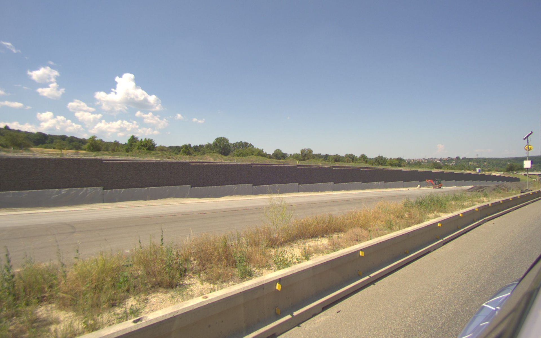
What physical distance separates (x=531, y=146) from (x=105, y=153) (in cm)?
7457

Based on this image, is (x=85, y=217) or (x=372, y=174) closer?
(x=85, y=217)

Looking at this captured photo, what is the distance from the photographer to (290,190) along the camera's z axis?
47.8 meters

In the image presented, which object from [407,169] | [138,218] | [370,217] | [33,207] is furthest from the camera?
[407,169]

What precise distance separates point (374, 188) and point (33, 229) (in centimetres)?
5634

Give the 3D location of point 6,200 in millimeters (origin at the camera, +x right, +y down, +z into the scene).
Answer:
(-23580, 3044, 25298)

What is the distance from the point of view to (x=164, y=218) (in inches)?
774

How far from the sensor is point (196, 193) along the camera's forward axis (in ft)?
121

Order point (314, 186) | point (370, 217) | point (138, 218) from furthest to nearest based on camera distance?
1. point (314, 186)
2. point (138, 218)
3. point (370, 217)

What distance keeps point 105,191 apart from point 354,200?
2789cm

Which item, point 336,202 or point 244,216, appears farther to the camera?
point 336,202

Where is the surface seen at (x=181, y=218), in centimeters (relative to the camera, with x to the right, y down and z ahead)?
(-590, 355, 1940)

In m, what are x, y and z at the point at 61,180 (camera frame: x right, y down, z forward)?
(-20.65, 1.38, 28.10)

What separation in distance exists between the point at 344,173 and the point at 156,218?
45246 mm

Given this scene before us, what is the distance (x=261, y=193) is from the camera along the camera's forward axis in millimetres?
40450

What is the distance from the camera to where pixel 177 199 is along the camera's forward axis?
105 feet

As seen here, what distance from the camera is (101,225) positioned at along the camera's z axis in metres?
16.8

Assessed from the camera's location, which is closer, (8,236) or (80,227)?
(8,236)

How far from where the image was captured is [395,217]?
1213 centimetres

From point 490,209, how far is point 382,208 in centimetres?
420

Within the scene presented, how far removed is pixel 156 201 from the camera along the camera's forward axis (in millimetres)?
30326

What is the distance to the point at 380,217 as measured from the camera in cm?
1214

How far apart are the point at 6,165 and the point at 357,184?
182 ft
